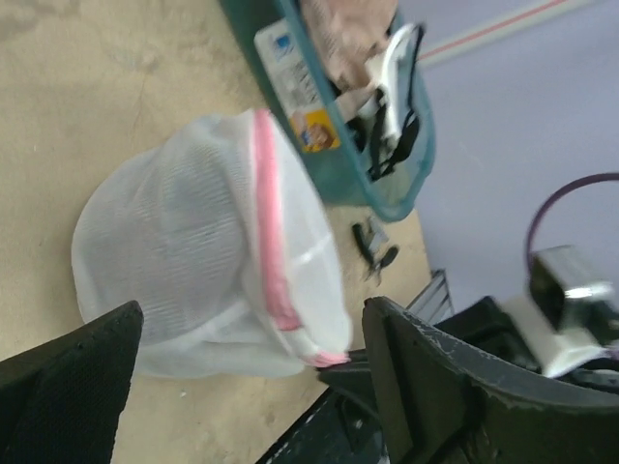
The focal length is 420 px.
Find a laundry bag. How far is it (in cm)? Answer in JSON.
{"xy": [204, 241], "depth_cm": 20.3}
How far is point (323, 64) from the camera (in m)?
0.388
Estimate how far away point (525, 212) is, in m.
0.645
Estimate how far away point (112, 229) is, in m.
0.233
